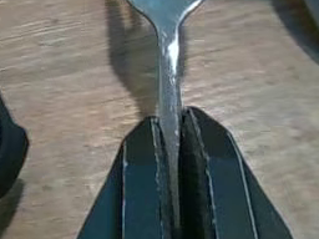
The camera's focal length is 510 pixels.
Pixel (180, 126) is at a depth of 0.102 m.
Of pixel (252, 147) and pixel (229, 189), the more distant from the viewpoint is pixel (252, 147).
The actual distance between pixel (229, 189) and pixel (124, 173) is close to 0.017 m.
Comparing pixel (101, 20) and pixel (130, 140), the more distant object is pixel (101, 20).
